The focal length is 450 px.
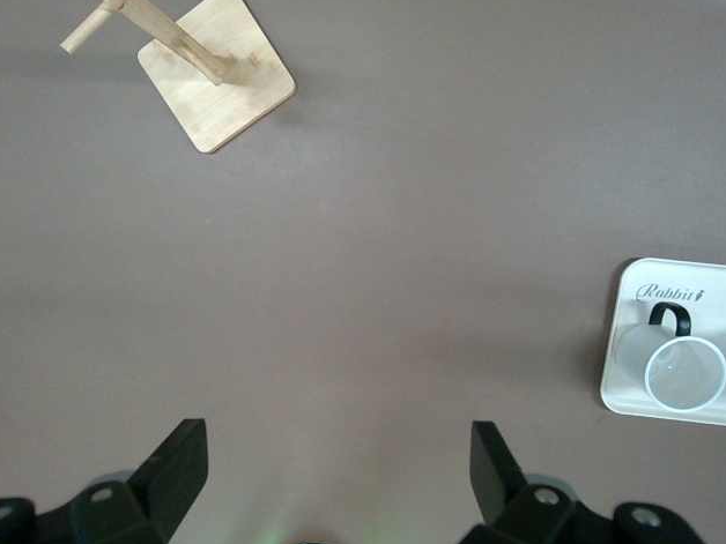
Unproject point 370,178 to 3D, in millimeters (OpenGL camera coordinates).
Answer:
(10, 128, -613)

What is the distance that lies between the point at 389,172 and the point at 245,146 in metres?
0.201

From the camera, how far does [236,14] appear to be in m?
0.590

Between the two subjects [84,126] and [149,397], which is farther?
[149,397]

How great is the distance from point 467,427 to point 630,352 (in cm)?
24.2

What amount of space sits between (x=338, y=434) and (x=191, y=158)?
1.478ft

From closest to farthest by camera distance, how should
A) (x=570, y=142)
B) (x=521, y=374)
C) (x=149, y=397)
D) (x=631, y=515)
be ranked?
(x=631, y=515), (x=570, y=142), (x=521, y=374), (x=149, y=397)

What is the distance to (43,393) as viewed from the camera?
2.262 feet

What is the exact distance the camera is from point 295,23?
0.593 meters

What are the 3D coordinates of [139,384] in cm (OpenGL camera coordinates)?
(-33.9, -17.0, -67.6)

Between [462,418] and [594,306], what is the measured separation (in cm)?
24.3

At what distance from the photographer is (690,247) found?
0.592 m

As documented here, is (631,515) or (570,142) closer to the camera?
(631,515)

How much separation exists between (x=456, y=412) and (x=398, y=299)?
187mm

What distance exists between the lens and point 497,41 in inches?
22.70

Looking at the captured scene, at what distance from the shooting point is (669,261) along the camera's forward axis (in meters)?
0.594

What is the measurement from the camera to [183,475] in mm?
131

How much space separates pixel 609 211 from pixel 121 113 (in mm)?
683

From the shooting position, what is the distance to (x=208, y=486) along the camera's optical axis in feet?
2.264

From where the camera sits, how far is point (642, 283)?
0.601 meters

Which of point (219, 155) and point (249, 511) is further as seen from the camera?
point (249, 511)

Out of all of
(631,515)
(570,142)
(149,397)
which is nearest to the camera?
(631,515)

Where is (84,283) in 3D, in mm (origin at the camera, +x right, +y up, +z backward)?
(-411, -17, -661)
